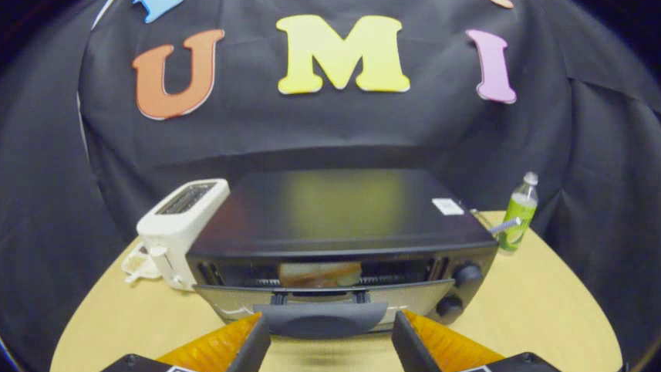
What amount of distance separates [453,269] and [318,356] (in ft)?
0.674

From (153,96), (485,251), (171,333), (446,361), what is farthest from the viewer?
(153,96)

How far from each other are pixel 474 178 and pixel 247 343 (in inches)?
34.57

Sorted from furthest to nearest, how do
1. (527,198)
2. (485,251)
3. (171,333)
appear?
(527,198) → (171,333) → (485,251)

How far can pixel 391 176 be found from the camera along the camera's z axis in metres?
0.400

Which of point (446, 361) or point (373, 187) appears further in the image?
point (373, 187)

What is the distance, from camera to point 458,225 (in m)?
0.251

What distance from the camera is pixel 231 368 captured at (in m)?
0.071

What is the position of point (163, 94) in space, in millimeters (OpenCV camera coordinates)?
(-527, -363, 607)

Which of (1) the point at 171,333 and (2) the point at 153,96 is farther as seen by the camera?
(2) the point at 153,96

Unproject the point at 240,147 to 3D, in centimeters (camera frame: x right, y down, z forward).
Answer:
(-26.0, -13.7, 68.6)

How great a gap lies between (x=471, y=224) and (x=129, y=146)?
0.959m

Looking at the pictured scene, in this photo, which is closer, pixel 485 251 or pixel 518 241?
pixel 485 251

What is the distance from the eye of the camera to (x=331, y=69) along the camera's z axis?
2.135 ft

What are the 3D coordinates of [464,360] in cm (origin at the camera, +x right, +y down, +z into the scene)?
(6.0, 8.4, 6.9)

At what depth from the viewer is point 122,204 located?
2.197 feet

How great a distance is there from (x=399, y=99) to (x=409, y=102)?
0.032 m

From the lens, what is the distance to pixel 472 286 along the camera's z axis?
219mm

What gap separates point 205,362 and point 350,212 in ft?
0.775

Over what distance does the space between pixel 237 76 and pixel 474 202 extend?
3.018ft

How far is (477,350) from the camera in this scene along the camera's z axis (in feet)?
0.243

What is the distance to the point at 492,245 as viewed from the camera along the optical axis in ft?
0.704

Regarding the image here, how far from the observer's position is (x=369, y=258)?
0.215 metres
